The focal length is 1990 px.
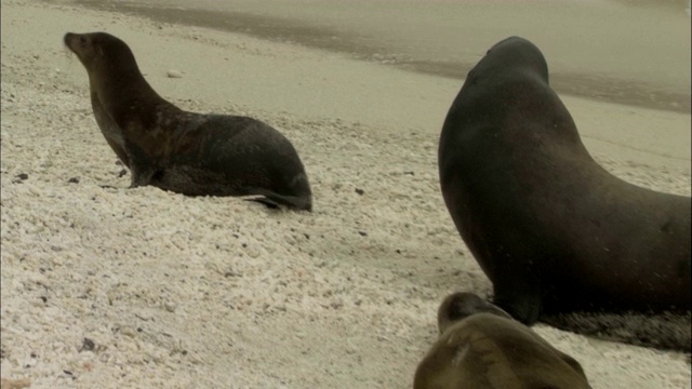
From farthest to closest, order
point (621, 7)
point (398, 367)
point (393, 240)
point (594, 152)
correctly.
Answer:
point (393, 240)
point (594, 152)
point (398, 367)
point (621, 7)

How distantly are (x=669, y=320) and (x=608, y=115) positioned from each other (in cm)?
85

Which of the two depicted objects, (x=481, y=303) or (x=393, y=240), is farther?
(x=393, y=240)

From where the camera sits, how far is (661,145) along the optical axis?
205 inches

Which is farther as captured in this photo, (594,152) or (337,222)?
(337,222)

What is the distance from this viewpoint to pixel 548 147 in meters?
5.83

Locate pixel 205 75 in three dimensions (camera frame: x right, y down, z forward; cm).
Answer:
(-43, -36, 604)

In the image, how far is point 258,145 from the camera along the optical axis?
7660mm

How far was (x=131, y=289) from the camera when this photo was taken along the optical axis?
3863 millimetres

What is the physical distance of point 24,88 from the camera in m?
10.1

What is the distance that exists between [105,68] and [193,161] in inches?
31.4

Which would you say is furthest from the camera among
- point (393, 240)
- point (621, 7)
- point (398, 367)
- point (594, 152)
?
point (393, 240)

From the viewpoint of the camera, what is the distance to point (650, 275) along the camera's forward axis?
17.6ft

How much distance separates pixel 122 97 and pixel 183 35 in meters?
3.02

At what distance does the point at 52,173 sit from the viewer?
23.1ft

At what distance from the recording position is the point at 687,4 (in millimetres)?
2828

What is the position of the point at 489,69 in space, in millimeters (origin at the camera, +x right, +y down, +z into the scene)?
(434, -378, 6008)

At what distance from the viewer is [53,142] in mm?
8437

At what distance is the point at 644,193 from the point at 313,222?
148cm

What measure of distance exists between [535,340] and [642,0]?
760mm

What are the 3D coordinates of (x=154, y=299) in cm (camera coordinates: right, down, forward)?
(-37, 20, 382)

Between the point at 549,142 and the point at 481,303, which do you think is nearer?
the point at 481,303

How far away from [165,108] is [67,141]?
2.97 feet
